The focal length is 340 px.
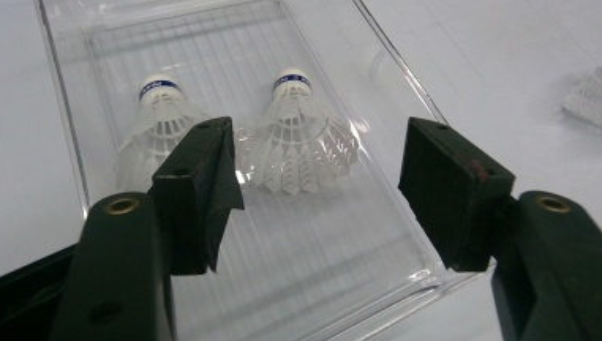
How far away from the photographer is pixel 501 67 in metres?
0.290

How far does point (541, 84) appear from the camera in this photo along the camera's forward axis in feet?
0.944

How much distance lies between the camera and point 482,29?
307 millimetres

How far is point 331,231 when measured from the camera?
210 millimetres

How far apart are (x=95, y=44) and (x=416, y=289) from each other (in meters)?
0.272

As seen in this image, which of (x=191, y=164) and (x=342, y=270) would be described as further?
(x=342, y=270)

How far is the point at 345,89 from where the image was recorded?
25.8cm

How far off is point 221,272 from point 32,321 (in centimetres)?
13.0

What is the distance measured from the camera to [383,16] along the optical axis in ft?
0.975

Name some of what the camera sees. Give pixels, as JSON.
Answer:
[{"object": "clear plastic tray", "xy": [62, 78]}]

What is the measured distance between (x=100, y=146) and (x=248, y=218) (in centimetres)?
10.5

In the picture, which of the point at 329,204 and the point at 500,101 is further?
the point at 500,101

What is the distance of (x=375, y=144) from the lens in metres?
0.241

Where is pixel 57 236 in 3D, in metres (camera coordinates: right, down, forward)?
(-0.135, 0.036, 0.189)

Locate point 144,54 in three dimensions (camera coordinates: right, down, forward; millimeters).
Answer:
(-113, -84, 246)

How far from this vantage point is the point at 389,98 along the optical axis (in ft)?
0.852

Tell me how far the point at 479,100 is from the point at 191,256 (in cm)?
26.4

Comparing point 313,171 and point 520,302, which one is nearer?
point 520,302
